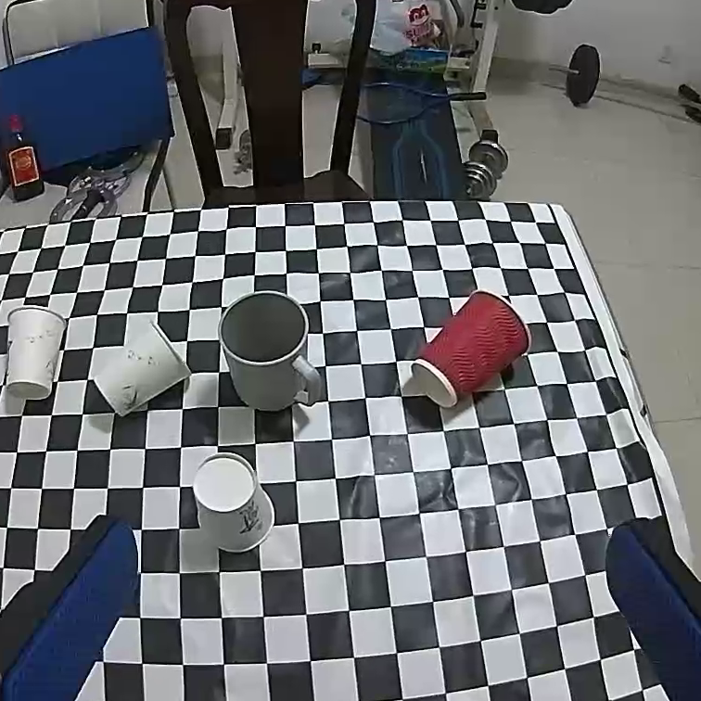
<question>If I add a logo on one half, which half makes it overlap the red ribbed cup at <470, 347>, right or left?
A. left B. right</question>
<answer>B</answer>
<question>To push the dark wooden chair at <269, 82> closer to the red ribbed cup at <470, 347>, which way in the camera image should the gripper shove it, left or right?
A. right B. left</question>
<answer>A</answer>
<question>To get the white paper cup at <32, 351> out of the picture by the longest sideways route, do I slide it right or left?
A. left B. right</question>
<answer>B</answer>
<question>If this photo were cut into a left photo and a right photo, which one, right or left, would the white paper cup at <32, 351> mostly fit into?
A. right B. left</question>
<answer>B</answer>
